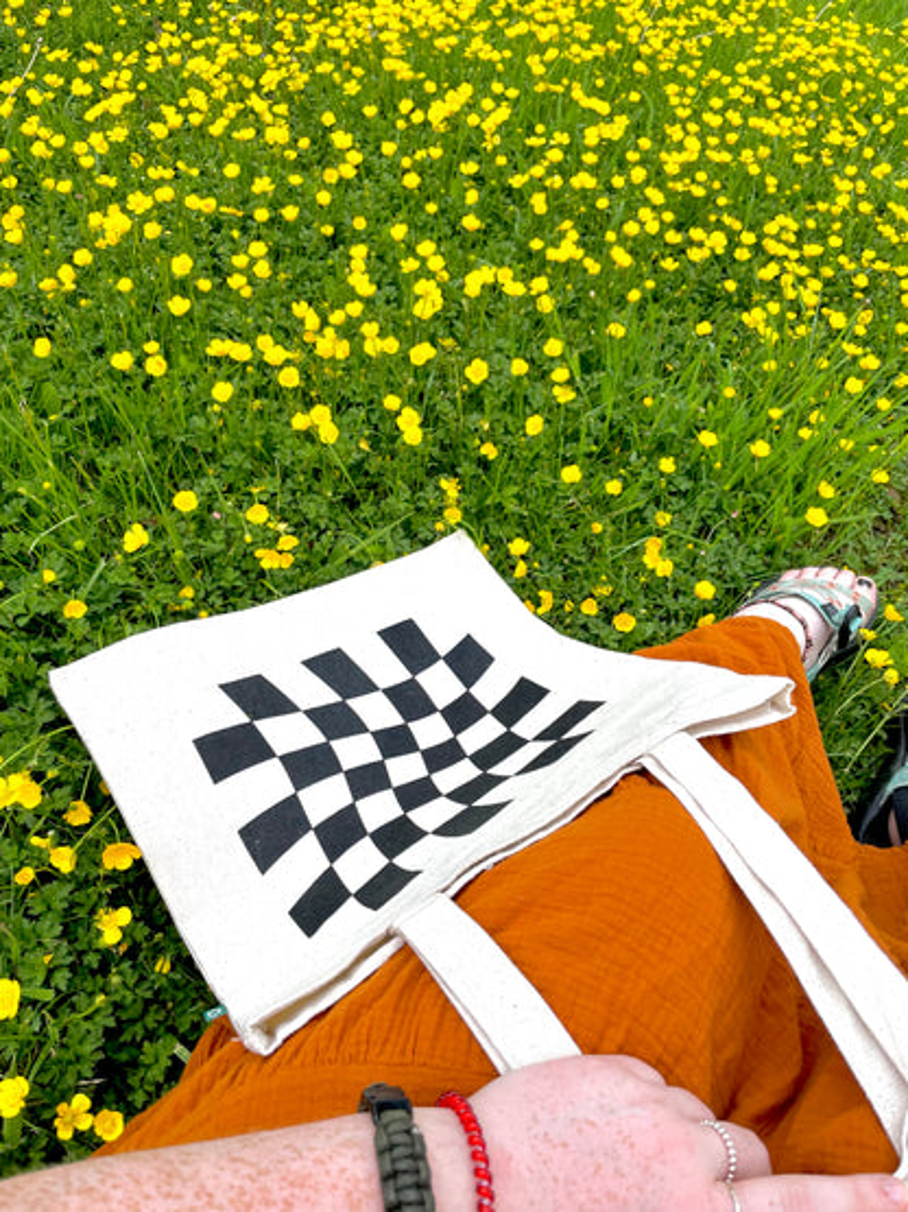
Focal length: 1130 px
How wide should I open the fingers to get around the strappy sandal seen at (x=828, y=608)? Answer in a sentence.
For the strappy sandal seen at (x=828, y=608), the width is 10.3 cm.
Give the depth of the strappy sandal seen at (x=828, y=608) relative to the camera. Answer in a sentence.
Relative to the camera, the strappy sandal seen at (x=828, y=608) sits at a depth of 112.1 cm.
